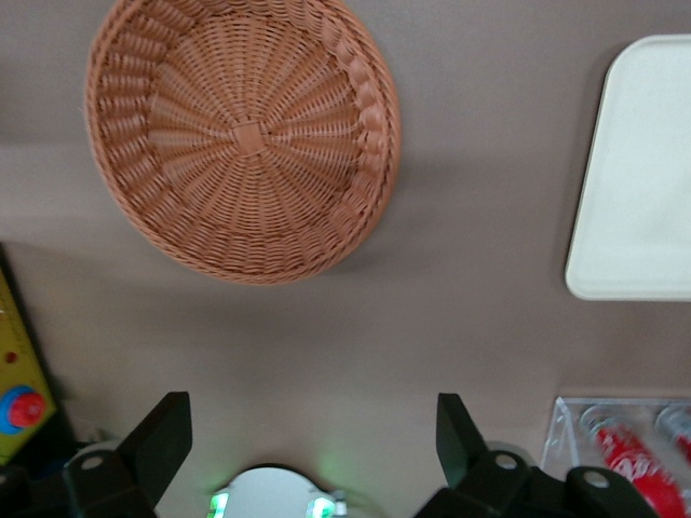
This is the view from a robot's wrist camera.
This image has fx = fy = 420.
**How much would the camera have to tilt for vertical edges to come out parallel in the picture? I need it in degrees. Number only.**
66

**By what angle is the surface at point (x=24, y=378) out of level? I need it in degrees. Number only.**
89

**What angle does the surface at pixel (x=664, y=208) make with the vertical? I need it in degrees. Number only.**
90

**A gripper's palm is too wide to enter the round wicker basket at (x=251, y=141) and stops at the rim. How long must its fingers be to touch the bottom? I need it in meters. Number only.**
0.048

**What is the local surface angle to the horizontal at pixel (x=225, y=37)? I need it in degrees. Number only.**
1

